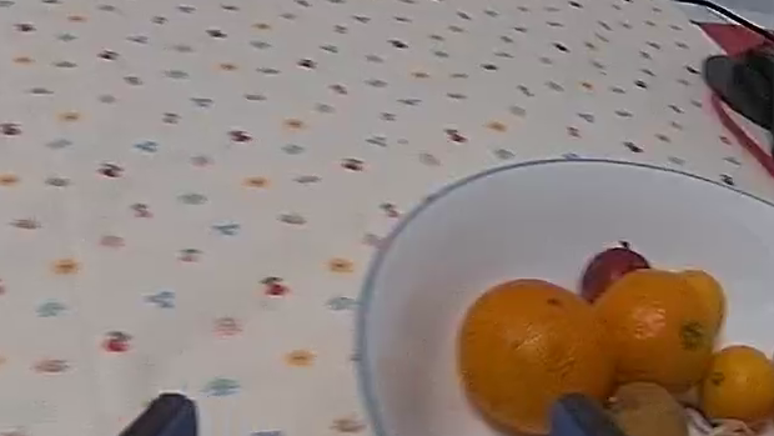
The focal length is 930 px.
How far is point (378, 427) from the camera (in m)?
0.199
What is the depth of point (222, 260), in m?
0.293
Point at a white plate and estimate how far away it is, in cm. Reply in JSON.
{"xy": [637, 189], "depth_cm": 31.2}
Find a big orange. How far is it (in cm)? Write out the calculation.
Pixel: (531, 351)
Endpoints: (467, 397), (593, 309)
Span in pixels = √((593 − 467)² + (397 − 309)²) = 154 px
Physical span ≈ 4.1 cm
Distance from the camera = focal length × physical span ÷ span in pixels = 930 × 4.1 ÷ 154 = 24.8 cm
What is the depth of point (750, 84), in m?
0.494
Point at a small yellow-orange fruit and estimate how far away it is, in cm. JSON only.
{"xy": [742, 382], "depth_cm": 25.6}
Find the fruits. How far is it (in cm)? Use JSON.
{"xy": [637, 357], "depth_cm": 24.8}
